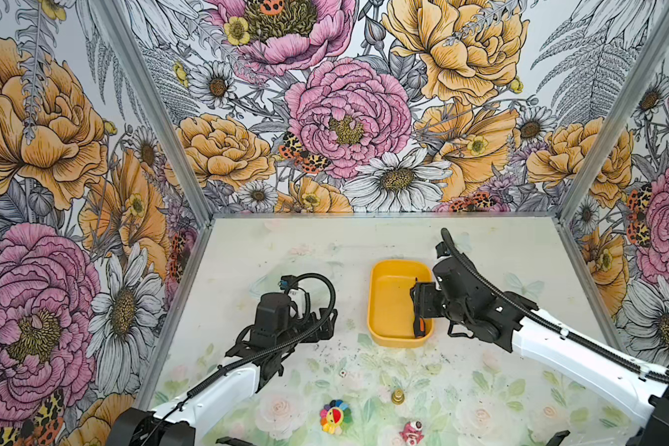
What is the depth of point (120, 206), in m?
0.86
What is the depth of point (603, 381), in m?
0.47
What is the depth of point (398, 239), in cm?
119.0
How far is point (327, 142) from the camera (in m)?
1.07
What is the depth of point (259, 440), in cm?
81.0
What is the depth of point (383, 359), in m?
0.92
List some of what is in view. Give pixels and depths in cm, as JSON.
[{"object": "rainbow flower toy", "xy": [335, 416], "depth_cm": 82.5}, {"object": "pink figurine toy", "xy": [412, 435], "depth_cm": 77.4}]
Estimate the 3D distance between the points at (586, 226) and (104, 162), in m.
1.29
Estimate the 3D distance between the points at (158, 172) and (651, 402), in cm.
112.6
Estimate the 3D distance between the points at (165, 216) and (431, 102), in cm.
78.7
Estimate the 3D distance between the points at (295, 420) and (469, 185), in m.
0.84
